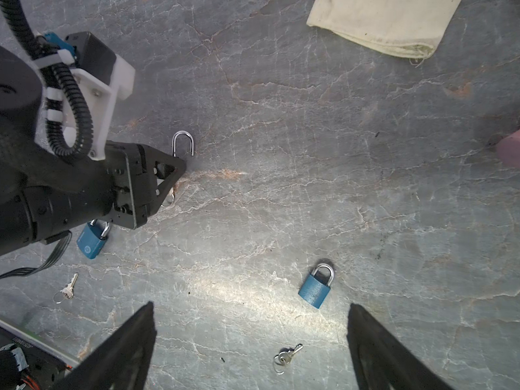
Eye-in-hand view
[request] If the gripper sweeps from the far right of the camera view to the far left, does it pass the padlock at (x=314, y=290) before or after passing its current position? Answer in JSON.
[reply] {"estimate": "before"}
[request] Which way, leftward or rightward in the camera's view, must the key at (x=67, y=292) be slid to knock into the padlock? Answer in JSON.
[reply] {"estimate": "rightward"}
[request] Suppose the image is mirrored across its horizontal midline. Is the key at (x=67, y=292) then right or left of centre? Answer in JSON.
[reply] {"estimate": "left"}
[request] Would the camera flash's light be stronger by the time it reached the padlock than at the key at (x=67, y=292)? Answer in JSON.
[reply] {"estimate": "yes"}
